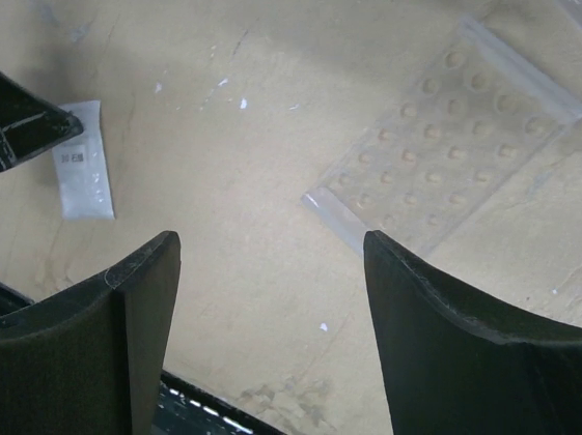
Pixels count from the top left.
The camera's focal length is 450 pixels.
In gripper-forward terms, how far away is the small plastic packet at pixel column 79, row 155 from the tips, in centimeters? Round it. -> 17 centimeters.
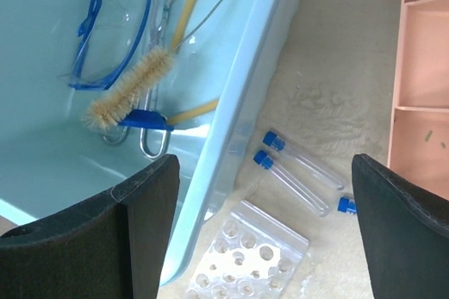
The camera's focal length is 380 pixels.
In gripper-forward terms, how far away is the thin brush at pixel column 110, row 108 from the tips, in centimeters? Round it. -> 13 centimeters.
